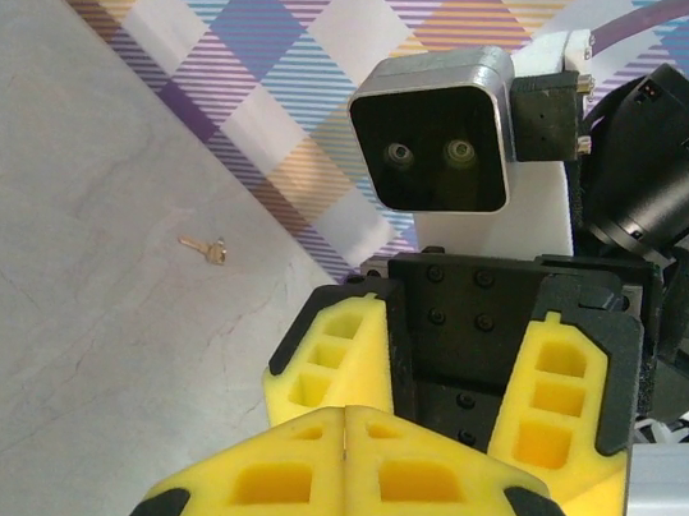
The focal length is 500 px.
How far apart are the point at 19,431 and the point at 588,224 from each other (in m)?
0.33

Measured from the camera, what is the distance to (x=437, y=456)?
72 millimetres

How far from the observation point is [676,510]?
0.34 metres

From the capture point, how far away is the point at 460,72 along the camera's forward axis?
0.416 feet

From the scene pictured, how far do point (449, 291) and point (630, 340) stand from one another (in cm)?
5.7

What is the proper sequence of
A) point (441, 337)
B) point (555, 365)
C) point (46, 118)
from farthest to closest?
point (46, 118) > point (441, 337) > point (555, 365)

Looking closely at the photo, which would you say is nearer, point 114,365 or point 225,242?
point 114,365

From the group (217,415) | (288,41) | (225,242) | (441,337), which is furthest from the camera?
(288,41)

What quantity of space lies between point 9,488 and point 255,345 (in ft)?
0.74

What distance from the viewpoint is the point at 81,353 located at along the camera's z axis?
1.153 ft

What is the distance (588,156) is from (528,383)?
5.04 inches

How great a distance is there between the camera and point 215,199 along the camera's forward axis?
1.810 ft

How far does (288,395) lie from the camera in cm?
13.1

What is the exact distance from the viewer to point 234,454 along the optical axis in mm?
72

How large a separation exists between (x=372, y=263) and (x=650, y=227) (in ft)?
0.35

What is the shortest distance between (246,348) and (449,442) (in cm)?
40.9

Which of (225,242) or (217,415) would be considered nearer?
(217,415)

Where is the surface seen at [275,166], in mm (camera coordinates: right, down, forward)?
(-92, -122, 666)

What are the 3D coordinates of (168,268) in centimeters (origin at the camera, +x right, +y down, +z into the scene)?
(-15.9, 1.0, 45.1)

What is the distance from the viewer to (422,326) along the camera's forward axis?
0.565ft

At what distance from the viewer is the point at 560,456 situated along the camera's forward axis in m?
0.10

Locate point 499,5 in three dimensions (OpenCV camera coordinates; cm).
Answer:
(16.1, -26.3, 51.4)
